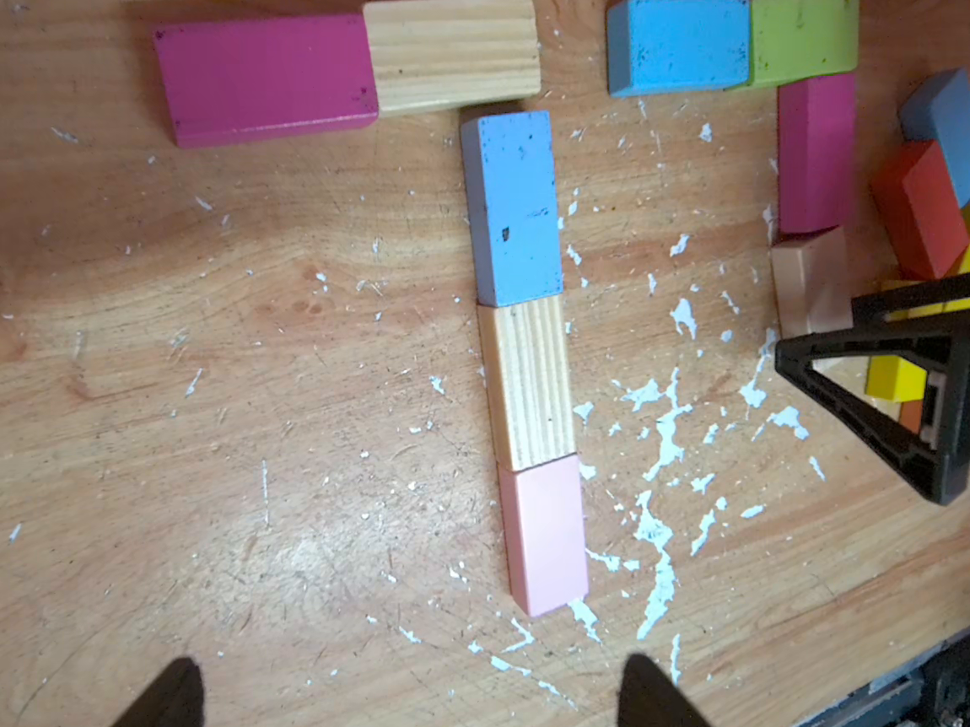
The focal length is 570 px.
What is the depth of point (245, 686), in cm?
20.6
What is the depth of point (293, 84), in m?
0.166
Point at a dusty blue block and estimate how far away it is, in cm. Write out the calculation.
Pixel: (505, 140)
Edge pixels: (470, 214), (556, 204)
Apparent size = √((556 − 470)² + (214 − 204)²) = 87 px
Actual size ≈ 3.1 cm
Depth = focal length × actual size ÷ apparent size = 570 × 3.1 ÷ 87 = 20.3 cm
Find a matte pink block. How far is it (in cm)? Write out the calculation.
Pixel: (258, 77)
Edge pixels: (165, 89), (371, 63)
Apparent size = √((371 − 165)² + (89 − 63)²) = 208 px
Actual size ≈ 5.9 cm
Depth = focal length × actual size ÷ apparent size = 570 × 5.9 ÷ 208 = 16.2 cm
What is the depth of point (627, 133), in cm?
22.4
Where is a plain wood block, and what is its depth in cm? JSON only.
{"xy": [455, 49], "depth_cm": 18.1}
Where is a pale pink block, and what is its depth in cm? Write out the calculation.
Pixel: (545, 534)
Edge pixels: (538, 467), (550, 609)
Apparent size = √((550 − 538)² + (609 − 467)²) = 143 px
Actual size ≈ 5.8 cm
Depth = focal length × actual size ÷ apparent size = 570 × 5.8 ÷ 143 = 23.1 cm
